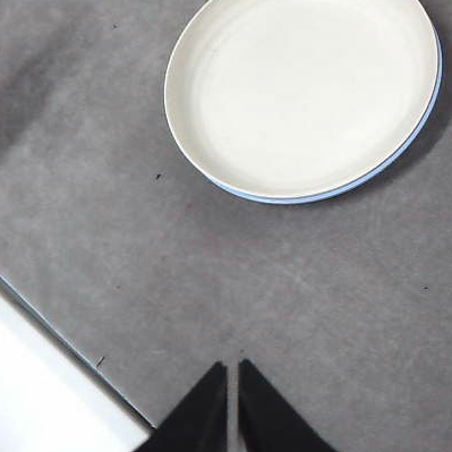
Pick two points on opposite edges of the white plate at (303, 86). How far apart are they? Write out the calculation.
Real size ≈ 21.3 cm
Edges: (164, 94), (436, 94)
Size in pixels = 436 - 164 = 272 px
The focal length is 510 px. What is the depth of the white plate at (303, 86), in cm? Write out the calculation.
Depth = focal length × real size / size in pixels = 510 × 21.3 / 272 = 39.9 cm
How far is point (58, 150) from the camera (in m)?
0.476
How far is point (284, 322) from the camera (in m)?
0.356
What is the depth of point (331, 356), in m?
0.338
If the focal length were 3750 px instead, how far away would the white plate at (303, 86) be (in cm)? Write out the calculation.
Depth = focal length × real size / size in pixels = 3750 × 21.3 / 272 = 293.7 cm
